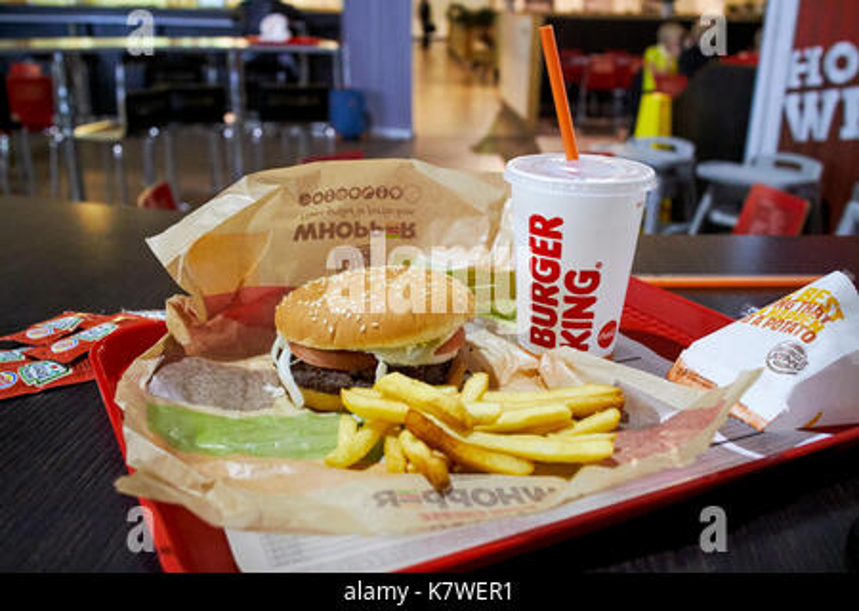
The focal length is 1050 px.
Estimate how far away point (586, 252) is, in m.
0.620
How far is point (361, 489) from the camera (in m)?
0.497
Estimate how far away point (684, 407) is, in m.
0.556
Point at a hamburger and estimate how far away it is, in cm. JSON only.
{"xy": [369, 331], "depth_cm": 61.7}
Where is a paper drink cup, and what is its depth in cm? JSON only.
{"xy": [573, 247], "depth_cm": 62.0}
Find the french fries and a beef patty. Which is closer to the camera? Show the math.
French fries: at (474, 426), depth ≈ 53.2 cm
Beef patty: at (363, 375), depth ≈ 63.1 cm
Depths: 53.2 < 63.1
Answer: french fries
